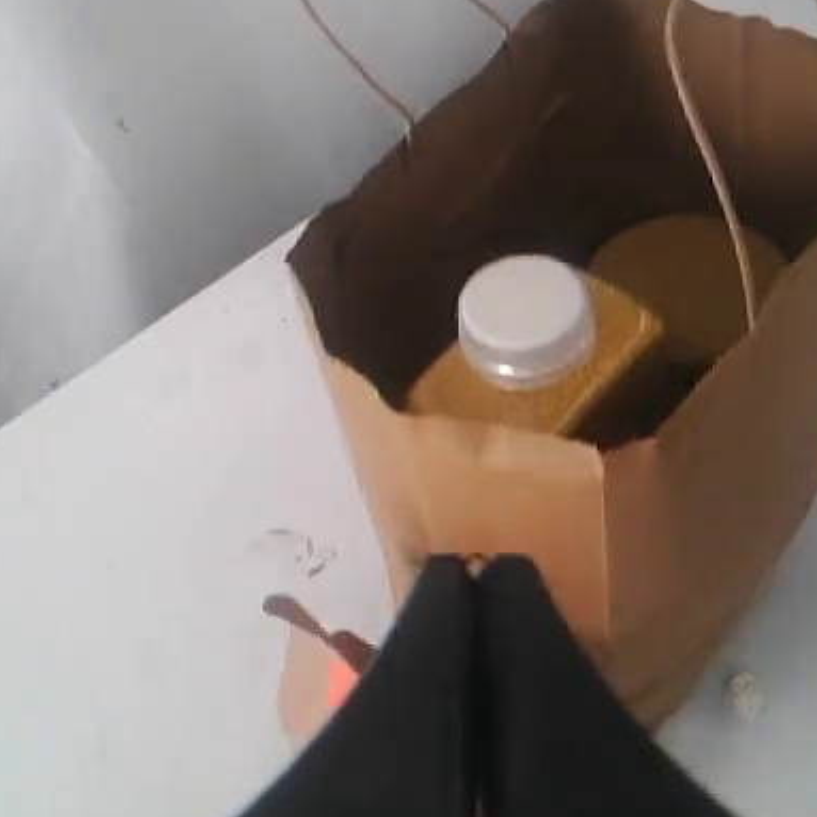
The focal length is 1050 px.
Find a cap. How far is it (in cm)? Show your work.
Location: (523, 312)
Edge pixels: (459, 323), (594, 323)
Size in the image = 594 - 459 = 135 px
Physical size ≈ 4.0 cm
Distance = focal length · physical size / size in the image = 1050 · 4.0 / 135 = 31.1 cm
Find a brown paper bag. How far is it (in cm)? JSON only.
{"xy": [658, 536], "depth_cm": 33.0}
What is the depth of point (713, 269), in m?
0.458
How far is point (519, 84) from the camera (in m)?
0.440
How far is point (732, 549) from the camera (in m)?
0.409
